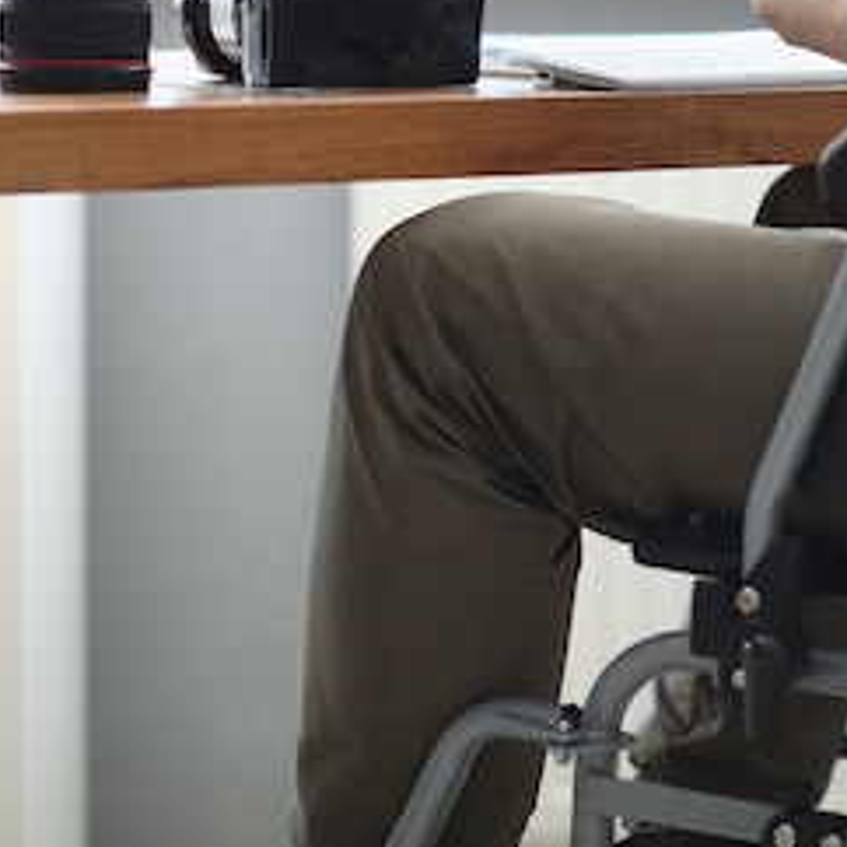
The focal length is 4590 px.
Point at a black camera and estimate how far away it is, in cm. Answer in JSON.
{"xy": [337, 8], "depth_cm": 266.9}
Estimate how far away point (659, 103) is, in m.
2.627
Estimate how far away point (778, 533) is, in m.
2.427
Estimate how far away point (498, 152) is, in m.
2.564
